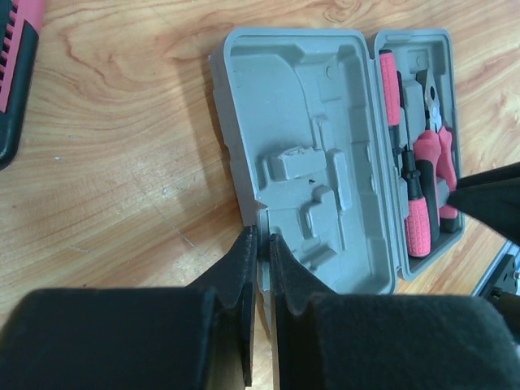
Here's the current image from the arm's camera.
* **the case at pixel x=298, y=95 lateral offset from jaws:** Right: 20mm
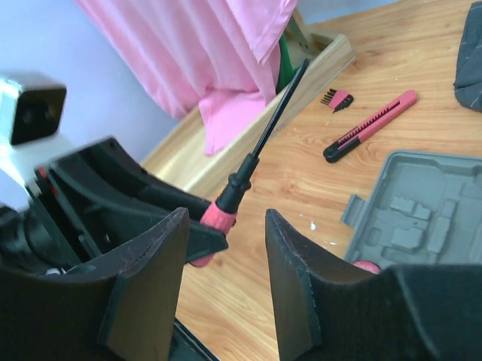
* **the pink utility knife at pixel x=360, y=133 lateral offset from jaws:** Right: 189mm
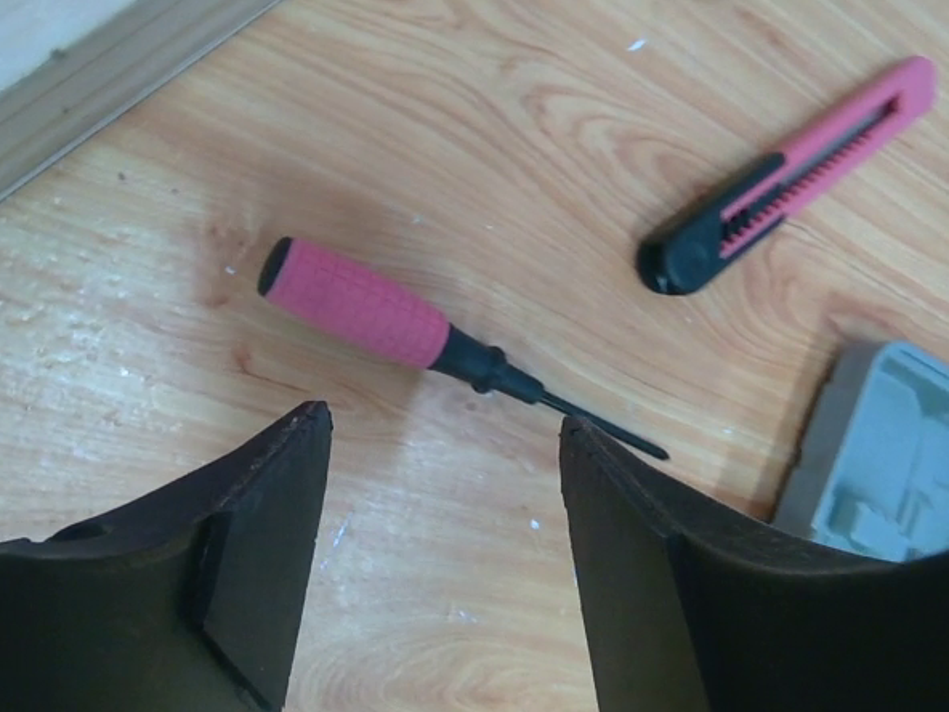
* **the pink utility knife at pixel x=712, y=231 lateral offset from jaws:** Right: 92mm
